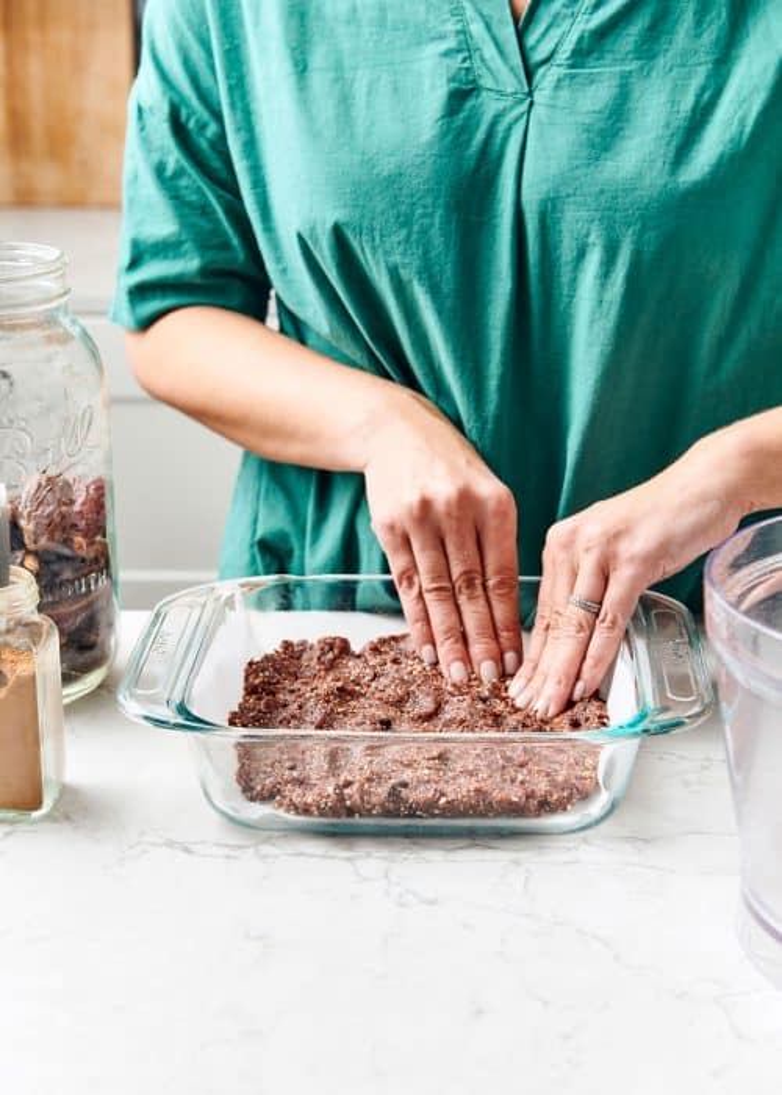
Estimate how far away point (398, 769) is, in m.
0.846
